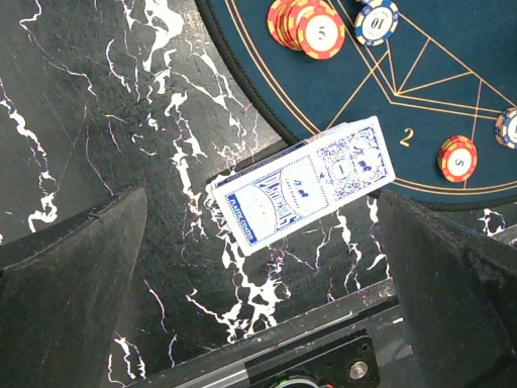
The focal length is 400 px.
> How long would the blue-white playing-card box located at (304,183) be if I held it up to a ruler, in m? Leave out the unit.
0.149
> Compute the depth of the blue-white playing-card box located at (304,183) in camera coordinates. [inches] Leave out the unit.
13.0
